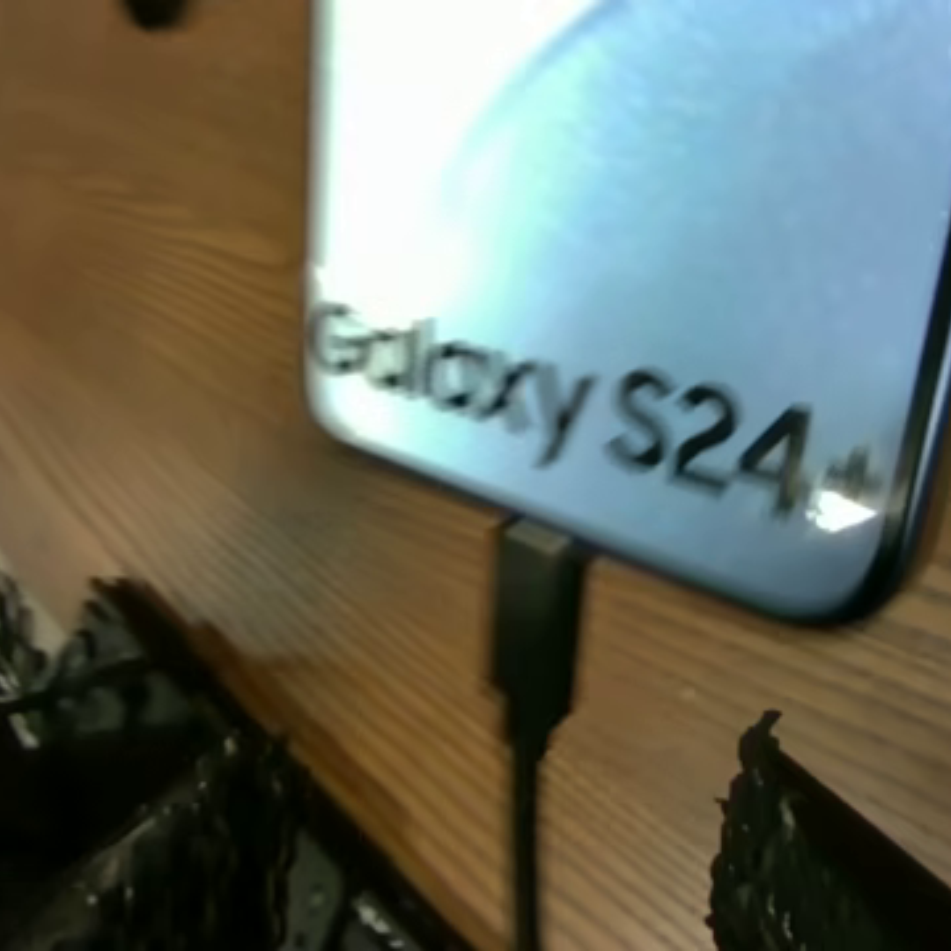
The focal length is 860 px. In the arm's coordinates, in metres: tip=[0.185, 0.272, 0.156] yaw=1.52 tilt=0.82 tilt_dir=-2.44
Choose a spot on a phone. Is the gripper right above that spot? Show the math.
Phone: at (659, 196)
Spot straight below the gripper: (891, 671)
Error right in the picture: about 0.027 m, ignoring height (the point only appears left of the landing spot because of the viewpoint)
Error up in the picture: about 0.054 m
Picture right, in the arm's axes = (cos(yaw), sin(yaw)) = (cos(1.52), sin(1.52)) = (0.051, 0.999)
Picture up, in the arm's axes = (-sin(yaw), cos(yaw)) = (-0.999, 0.051)
Move = error right * picture right + error up * picture up = 0.027 * (0.051, 0.999) + 0.054 * (-0.999, 0.051) = (-0.053, 0.030) m
Target = tip + move = (0.185, 0.272) + (-0.053, 0.030) = (0.132, 0.302) m
Length of the move = sqrt((-0.053)^2 + 0.030^2) = 0.061 m
Lined up (within 0.02 m)? 0.061 >= 0.02, so no
